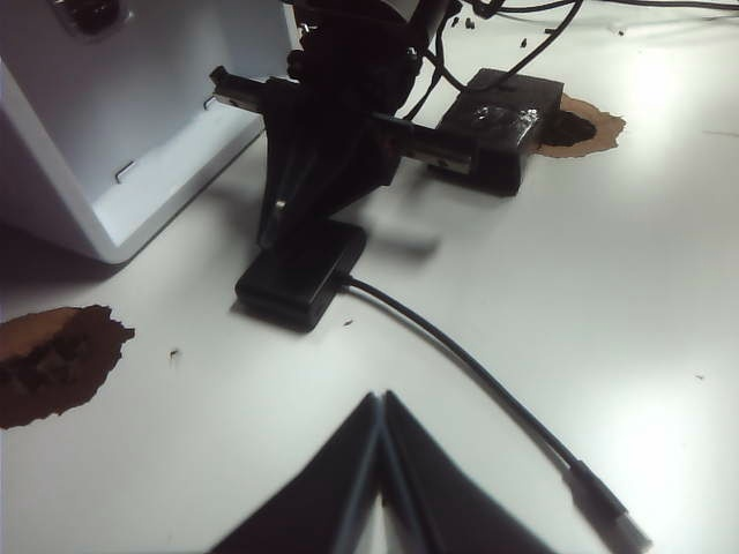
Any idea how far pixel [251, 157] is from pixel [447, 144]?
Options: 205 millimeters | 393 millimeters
205 millimeters
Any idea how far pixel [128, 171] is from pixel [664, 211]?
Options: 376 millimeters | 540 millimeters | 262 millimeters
376 millimeters
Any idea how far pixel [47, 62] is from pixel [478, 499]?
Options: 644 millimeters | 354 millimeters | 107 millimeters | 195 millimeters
354 millimeters
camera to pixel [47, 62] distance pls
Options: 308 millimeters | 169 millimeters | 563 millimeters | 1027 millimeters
308 millimeters
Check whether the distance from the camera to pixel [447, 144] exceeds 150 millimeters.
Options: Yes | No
Yes
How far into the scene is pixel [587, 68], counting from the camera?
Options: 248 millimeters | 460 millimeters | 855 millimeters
460 millimeters
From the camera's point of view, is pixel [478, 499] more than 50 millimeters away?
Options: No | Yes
Yes
